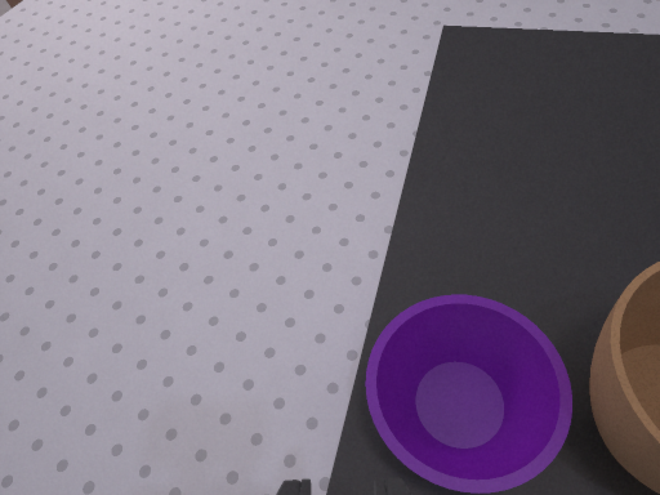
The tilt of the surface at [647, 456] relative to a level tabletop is 85 deg.
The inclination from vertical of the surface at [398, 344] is 28 deg.
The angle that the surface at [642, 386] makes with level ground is 0 deg.
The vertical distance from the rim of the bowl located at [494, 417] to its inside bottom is 31 millimeters.
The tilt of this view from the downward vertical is 34 deg.
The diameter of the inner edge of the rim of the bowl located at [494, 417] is 78 millimeters.
